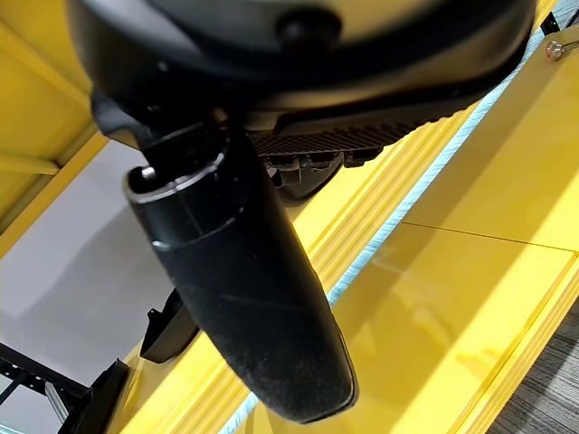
Question: How long would a straight line from the spot at (538,333) to the spot at (574,343) be in meters? Number only.
Answer: 0.229

Question: How long would a straight line from the spot at (499,336) to the spot at (514,236) be in meters? Number only.
Answer: 0.193

Question: How long would a straight line from the spot at (203,285) to the spot at (537,45) be in meters? Number only.
Answer: 1.183

Question: What's the depth of the spot at (574,343) in this frame in meters? Number only.
Answer: 0.492

Question: Could you check which is nearer to the camera, the spot at (499,336) or the spot at (514,236)?
Answer: spot at (499,336)

